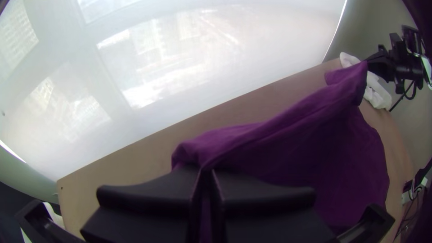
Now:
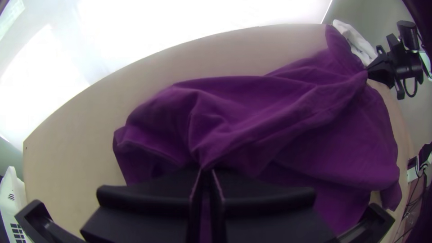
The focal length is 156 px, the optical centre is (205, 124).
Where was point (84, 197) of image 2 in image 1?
hidden
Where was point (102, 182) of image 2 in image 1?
hidden
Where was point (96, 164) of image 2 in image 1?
hidden
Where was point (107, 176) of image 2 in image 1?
hidden
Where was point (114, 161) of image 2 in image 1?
hidden
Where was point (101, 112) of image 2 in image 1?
[147, 173]
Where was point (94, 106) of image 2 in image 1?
[139, 166]
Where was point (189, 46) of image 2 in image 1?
[215, 112]
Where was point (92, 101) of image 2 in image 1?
[135, 160]
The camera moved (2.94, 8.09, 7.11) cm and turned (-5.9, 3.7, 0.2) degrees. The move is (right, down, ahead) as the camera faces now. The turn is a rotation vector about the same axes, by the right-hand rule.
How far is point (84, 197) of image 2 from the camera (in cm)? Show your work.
In image 1: hidden, so can't triangulate
Depth by eye ≈ 14.0 cm
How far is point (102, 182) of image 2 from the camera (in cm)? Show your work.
In image 1: hidden, so can't triangulate
Depth by eye ≈ 15.1 cm
